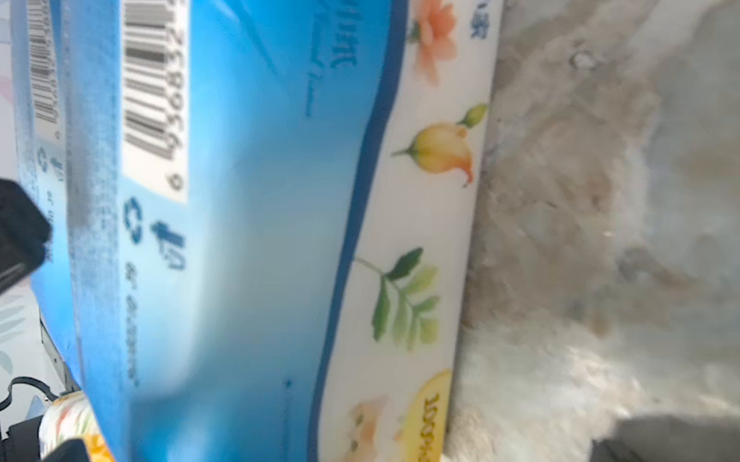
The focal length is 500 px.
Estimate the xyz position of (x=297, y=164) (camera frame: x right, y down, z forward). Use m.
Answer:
(-0.012, -0.010, 0.080)

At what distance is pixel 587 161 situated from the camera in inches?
3.89

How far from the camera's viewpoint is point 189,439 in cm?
8.9

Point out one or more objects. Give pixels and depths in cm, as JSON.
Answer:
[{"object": "blue pack", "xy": [254, 122], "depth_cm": 7.4}]

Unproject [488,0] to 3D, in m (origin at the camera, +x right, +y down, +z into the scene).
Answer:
(0.023, -0.043, 0.098)

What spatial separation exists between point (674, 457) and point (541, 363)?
2.7 cm

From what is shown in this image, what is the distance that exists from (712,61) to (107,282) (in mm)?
117

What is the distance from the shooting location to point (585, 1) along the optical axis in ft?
0.309

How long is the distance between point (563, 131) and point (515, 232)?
0.023 m

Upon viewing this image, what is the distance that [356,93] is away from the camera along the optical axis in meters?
0.083

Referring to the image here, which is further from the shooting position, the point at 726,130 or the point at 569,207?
the point at 569,207

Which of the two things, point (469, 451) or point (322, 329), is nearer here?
point (322, 329)

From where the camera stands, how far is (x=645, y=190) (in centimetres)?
9.2

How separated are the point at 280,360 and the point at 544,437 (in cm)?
6.3

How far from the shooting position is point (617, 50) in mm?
92

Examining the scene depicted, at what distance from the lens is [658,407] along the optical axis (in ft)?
0.319

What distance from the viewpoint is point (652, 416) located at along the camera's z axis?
98 mm

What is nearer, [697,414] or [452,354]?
[697,414]
